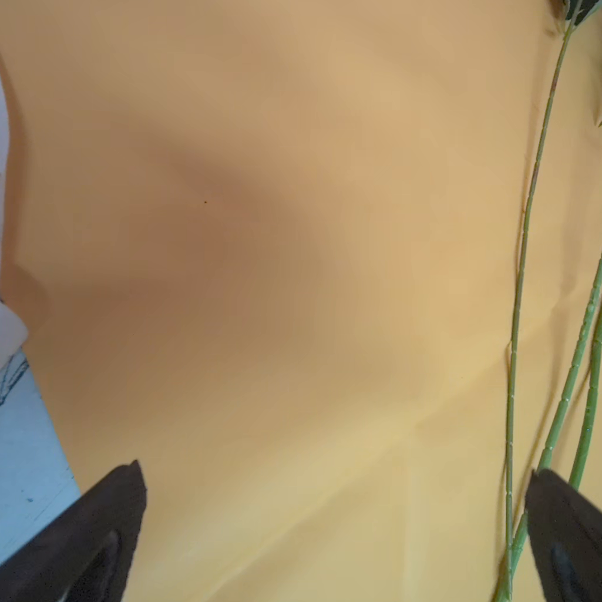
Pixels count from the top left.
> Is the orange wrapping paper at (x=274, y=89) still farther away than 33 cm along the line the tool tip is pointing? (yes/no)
No.
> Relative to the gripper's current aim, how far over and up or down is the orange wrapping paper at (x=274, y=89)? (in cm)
Left 2.5 cm, up 7.4 cm.
